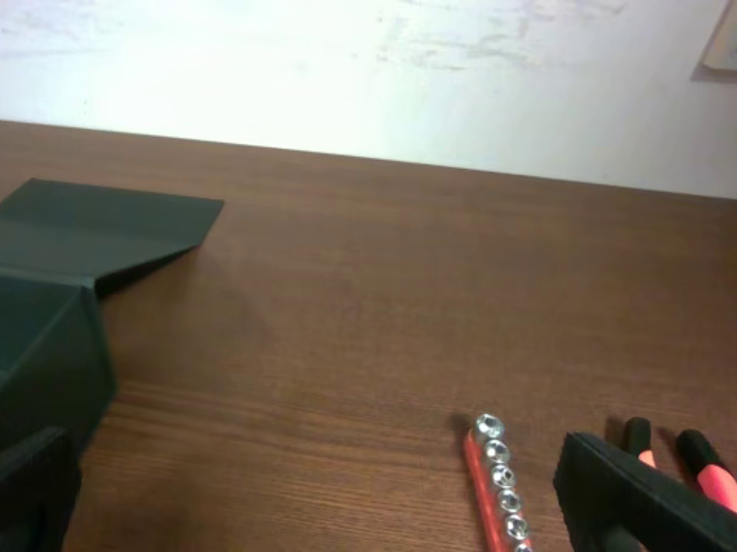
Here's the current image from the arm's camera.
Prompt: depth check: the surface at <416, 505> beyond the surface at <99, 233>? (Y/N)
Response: N

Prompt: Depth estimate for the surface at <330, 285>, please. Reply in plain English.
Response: Along the camera's viewing axis, the surface at <330, 285> is 39.8 centimeters out.

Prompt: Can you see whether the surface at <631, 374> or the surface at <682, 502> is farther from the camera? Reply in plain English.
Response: Between the surface at <631, 374> and the surface at <682, 502>, the more distant from the lens is the surface at <631, 374>.

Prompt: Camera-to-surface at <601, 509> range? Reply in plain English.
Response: The camera is separated from the surface at <601, 509> by 8.6 centimeters.

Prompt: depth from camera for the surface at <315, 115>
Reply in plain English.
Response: The z-distance from the camera to the surface at <315, 115> is 58.1 centimeters.

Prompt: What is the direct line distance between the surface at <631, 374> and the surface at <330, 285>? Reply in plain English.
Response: Between the surface at <631, 374> and the surface at <330, 285>, the distance is 22.2 centimeters.

